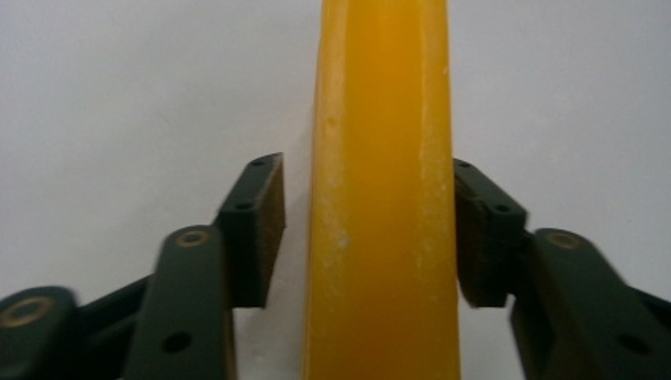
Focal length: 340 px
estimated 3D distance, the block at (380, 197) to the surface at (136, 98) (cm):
11.4
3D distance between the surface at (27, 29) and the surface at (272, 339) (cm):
15.2
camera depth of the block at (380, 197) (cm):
6.8
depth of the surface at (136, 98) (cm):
13.3
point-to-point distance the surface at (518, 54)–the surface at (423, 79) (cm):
10.9
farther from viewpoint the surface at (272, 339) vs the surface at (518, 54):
surface at (518, 54)
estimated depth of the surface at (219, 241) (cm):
7.2
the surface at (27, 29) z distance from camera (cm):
13.3
